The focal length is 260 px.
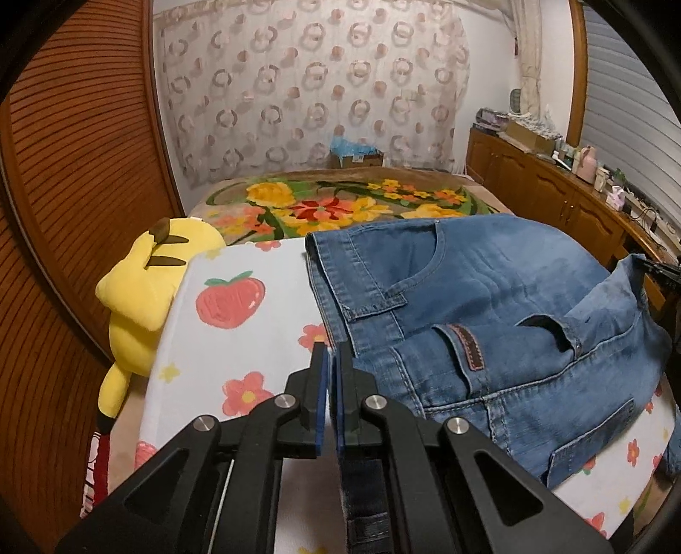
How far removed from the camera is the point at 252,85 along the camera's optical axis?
1.336 metres

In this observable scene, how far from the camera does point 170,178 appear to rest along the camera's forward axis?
85.1cm

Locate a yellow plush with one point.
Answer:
[140, 290]

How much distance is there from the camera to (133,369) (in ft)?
1.118

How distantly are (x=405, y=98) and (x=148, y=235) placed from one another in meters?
1.791

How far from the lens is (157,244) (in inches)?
17.85

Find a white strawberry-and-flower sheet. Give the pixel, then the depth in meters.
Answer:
(238, 307), 0.239 meters

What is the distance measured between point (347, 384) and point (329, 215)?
83.8cm

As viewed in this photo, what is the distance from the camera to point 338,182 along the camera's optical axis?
1.117 metres

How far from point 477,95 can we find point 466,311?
2.169m

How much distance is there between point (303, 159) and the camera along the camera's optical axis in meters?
1.726

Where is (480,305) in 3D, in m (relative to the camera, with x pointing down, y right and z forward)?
(0.025, 0.130, 0.222)

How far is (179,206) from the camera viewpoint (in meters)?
0.950

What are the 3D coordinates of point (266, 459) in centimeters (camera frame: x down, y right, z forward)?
(4.3, -1.7, 5.1)

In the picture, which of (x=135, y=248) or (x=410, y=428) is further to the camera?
(x=135, y=248)

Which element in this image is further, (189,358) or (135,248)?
(135,248)

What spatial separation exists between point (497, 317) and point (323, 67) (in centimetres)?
180.6

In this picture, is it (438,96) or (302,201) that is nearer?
(302,201)

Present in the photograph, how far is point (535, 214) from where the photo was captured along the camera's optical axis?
1.295 m
